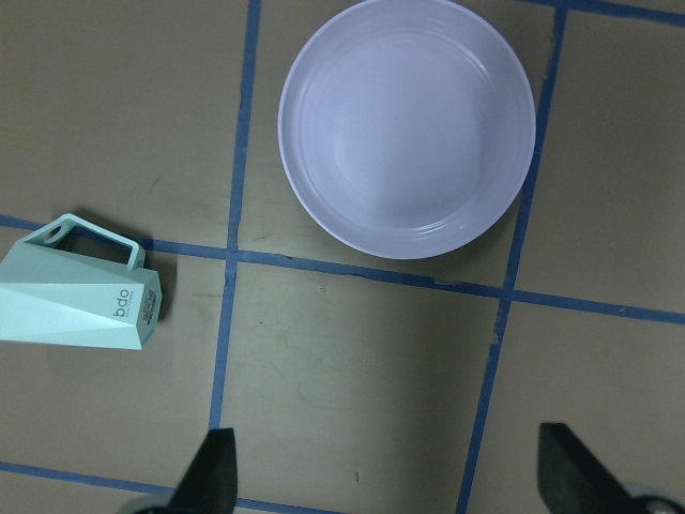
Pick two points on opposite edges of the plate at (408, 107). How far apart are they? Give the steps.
Real span ≈ 20.0 cm
Edges: (278, 129), (534, 129)
Apparent span = 534 − 278 = 256 px
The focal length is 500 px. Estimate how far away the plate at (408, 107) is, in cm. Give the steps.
Distance from the camera = focal length × real span / apparent span = 500 × 20.0 / 256 = 39.1 cm
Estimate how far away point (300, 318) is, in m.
0.442
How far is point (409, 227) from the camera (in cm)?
41.9
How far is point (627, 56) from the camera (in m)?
0.398
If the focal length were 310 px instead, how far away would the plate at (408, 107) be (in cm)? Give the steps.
Distance from the camera = focal length × real span / apparent span = 310 × 20.0 / 256 = 24.2 cm
